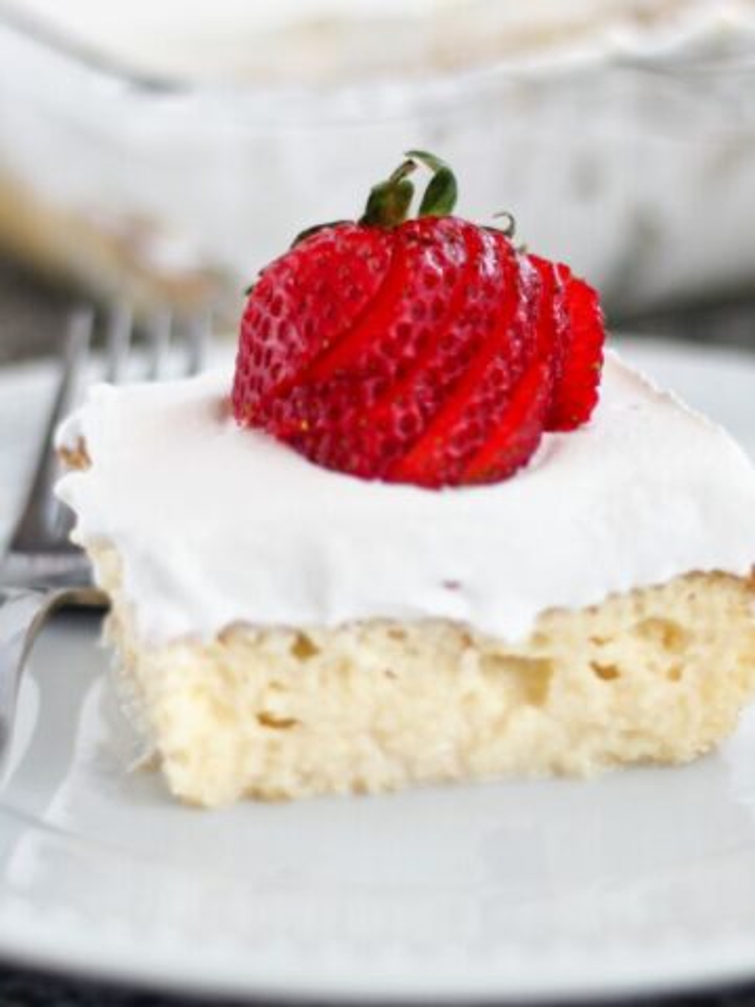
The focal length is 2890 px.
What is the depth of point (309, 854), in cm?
33.0
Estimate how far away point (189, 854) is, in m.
0.328
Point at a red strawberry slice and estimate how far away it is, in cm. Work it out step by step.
Position in the image: (426, 368)
Edges: (347, 470), (512, 250)
Apparent size = √((512 - 347)² + (470 - 250)²) = 275 px
Physical size ≈ 3.2 cm
Depth = focal length × physical size / apparent size = 2890 × 3.2 / 275 = 33.6 cm
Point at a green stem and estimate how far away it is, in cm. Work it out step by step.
Position in the image: (403, 191)
Edges: (359, 221), (451, 173)
Apparent size = √((451 - 359)² + (221 - 173)²) = 104 px
Physical size ≈ 1.3 cm
Depth = focal length × physical size / apparent size = 2890 × 1.3 / 104 = 36.1 cm
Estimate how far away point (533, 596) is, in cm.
33.5
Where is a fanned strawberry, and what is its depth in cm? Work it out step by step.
Position in the image: (418, 345)
Edges: (242, 340), (598, 349)
Apparent size = √((598 - 242)² + (349 - 340)²) = 356 px
Physical size ≈ 4.2 cm
Depth = focal length × physical size / apparent size = 2890 × 4.2 / 356 = 34.1 cm
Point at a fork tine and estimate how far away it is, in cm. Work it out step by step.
Position in the image: (47, 462)
Edges: (26, 548), (87, 309)
Apparent size = √((87 - 26)² + (548 - 309)²) = 247 px
Physical size ≈ 3.6 cm
Depth = focal length × physical size / apparent size = 2890 × 3.6 / 247 = 42.1 cm
